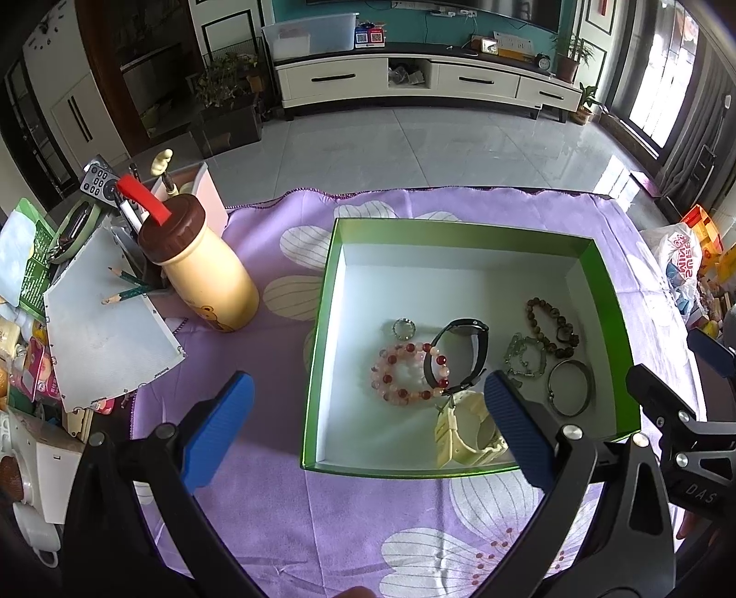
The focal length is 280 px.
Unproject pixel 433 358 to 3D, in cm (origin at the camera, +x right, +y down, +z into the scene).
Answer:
(5.3, 5.4, 22.0)

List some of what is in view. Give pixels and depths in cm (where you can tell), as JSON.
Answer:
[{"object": "dark metal bangle", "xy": [569, 387]}, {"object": "small ring", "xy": [404, 328]}, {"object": "pink-and-red bead bracelet", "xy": [405, 373]}, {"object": "brown cap", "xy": [175, 232], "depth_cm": 16.6}, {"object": "brown bead bracelet", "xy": [550, 327]}, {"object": "black watch", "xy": [466, 352], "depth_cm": 25.1}]

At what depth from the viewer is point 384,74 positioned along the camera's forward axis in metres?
1.210

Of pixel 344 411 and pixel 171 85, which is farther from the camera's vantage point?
pixel 171 85

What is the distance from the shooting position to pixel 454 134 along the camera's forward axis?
4.136 ft

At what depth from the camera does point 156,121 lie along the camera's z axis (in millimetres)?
1770

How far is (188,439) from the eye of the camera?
6.1 cm

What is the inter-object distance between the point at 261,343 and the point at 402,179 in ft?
3.192

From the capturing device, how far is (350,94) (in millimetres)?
1305

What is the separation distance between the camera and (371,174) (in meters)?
1.089

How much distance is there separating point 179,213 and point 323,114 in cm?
160.1

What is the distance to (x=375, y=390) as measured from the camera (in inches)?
9.36

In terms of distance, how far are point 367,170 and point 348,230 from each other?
954 mm

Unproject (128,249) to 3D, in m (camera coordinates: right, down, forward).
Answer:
(-0.260, -0.045, 0.222)

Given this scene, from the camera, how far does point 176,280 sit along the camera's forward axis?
0.197 metres

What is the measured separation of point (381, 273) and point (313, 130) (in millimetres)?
1363

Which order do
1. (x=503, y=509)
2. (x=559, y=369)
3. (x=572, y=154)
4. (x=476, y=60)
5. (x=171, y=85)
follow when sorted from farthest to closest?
(x=171, y=85), (x=572, y=154), (x=476, y=60), (x=559, y=369), (x=503, y=509)

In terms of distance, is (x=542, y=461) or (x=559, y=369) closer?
(x=542, y=461)
